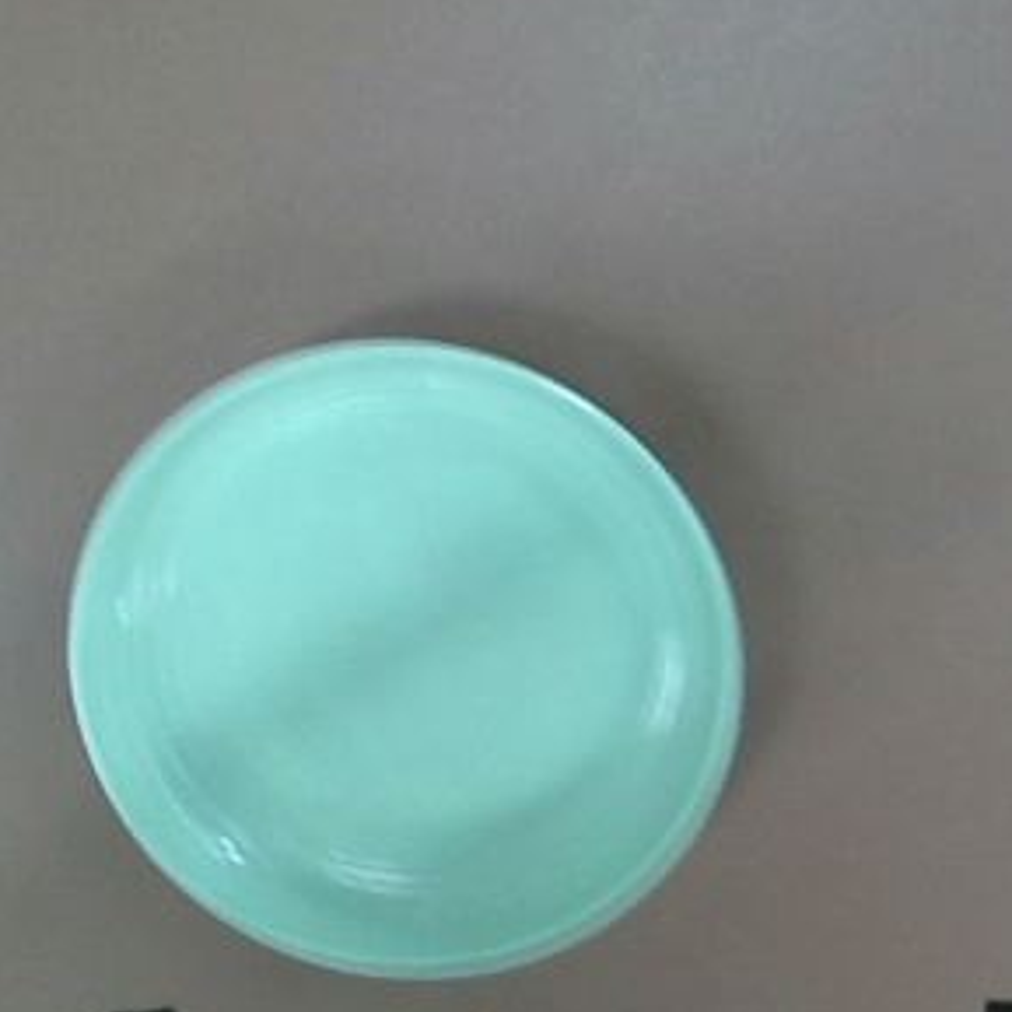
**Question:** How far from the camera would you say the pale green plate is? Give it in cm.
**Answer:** 42.4 centimeters

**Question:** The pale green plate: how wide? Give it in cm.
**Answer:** 19.8 centimeters

